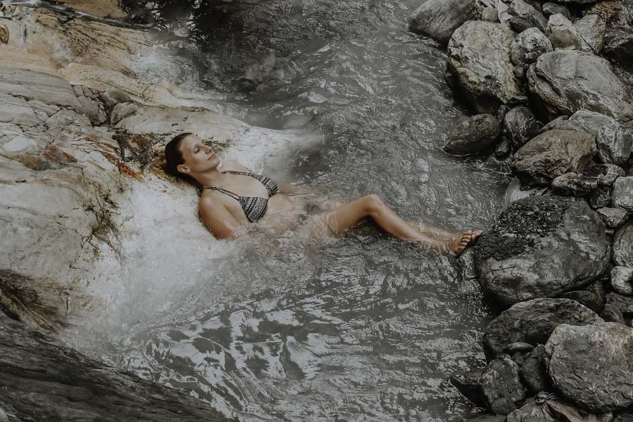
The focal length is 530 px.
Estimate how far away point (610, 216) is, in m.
4.59
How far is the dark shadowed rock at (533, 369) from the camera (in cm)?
366.2
